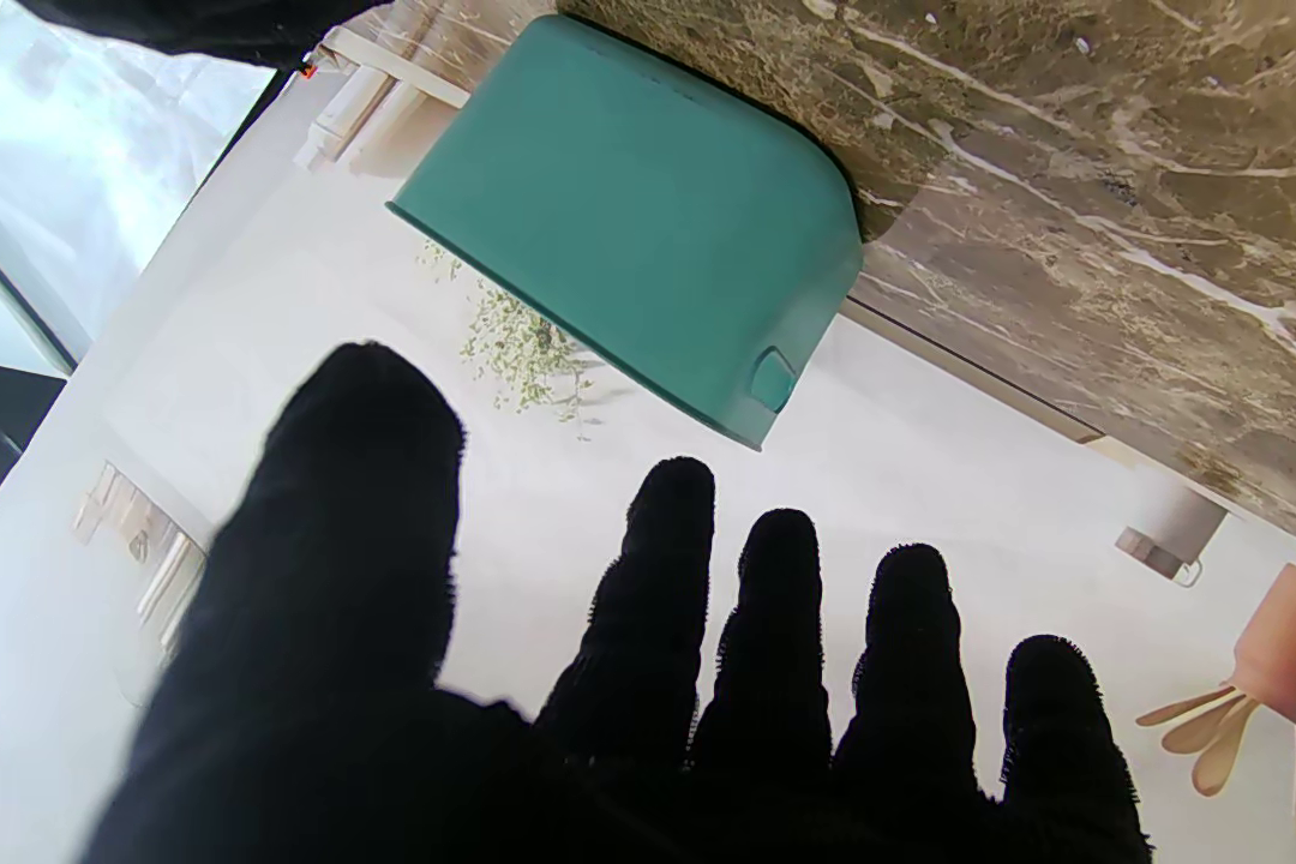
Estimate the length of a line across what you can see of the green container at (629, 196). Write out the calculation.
Physical size ≈ 14.5 cm
Edges: (569, 332), (728, 94)
Size in the image = √((728 - 569)² + (332 - 94)²) = 286 px
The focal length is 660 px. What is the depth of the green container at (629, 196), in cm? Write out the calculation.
Distance = focal length × physical size / size in the image = 660 × 14.5 / 286 = 33.5 cm
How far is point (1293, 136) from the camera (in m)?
0.166
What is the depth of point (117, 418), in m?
0.933
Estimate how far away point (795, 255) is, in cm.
32.9
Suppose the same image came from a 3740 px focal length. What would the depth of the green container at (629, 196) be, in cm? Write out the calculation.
Distance = focal length × physical size / size in the image = 3740 × 14.5 / 286 = 189.6 cm
